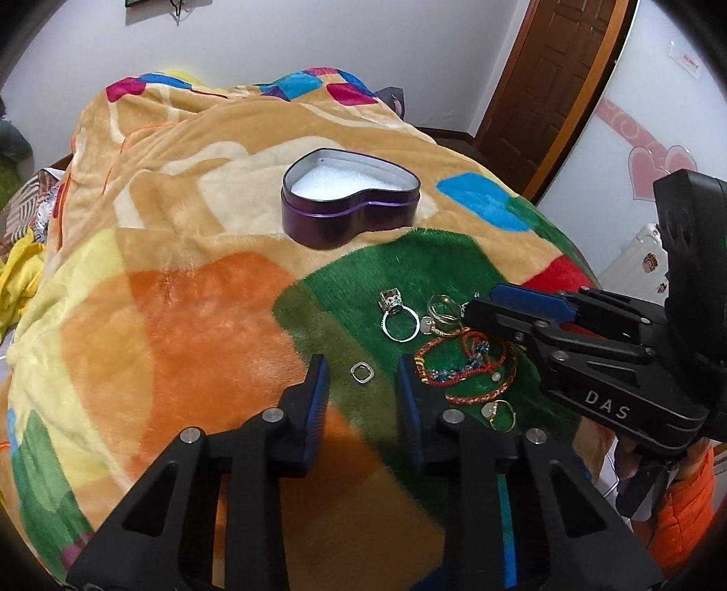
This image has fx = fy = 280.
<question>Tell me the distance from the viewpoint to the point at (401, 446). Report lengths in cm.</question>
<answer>10.6 centimeters.</answer>
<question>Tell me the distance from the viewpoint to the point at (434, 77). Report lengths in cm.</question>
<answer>138.0 centimeters.</answer>
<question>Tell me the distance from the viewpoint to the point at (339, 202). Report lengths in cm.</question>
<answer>16.1 centimeters.</answer>
